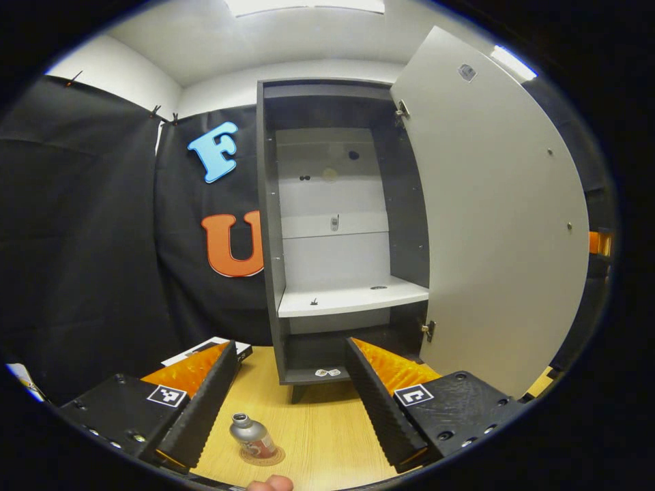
The z-distance from the camera to pixel (456, 266) is 34.1 centimeters.
The z-distance from the camera to pixel (247, 332) is 78.2 centimeters.
The z-distance from the camera to pixel (247, 99) is 91.8 centimeters.
